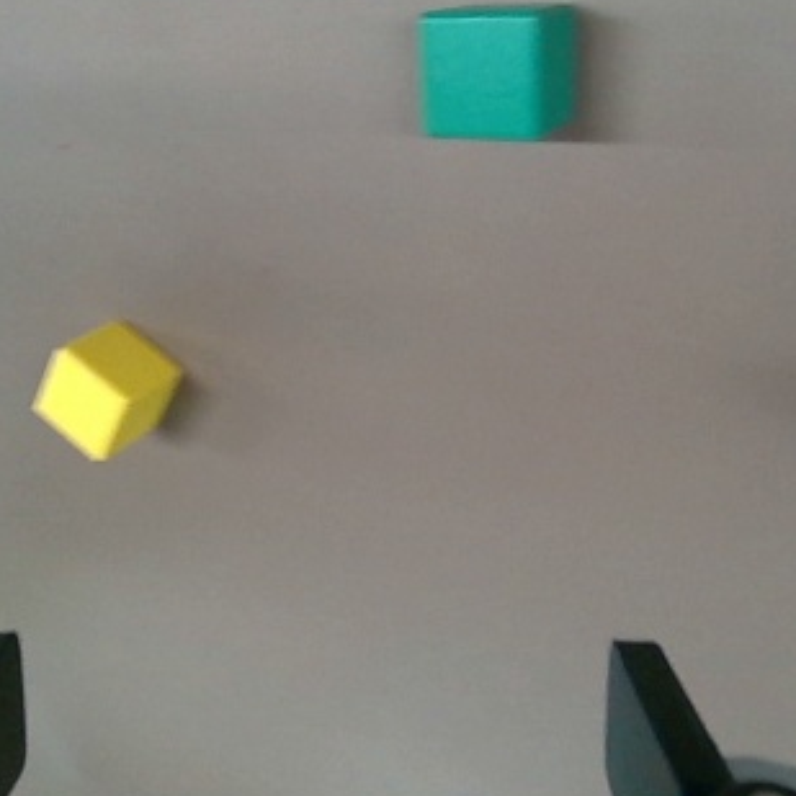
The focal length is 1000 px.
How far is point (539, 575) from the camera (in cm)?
50.4
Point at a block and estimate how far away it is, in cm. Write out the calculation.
Position in the image: (498, 63)
Edges: (423, 73), (575, 73)
Span in the image = 575 - 423 = 152 px
Real span: about 6.3 cm
Depth = focal length * real span / span in the image = 1000 * 6.3 / 152 = 41.4 cm
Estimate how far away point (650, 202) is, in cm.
42.0
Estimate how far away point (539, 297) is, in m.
0.46
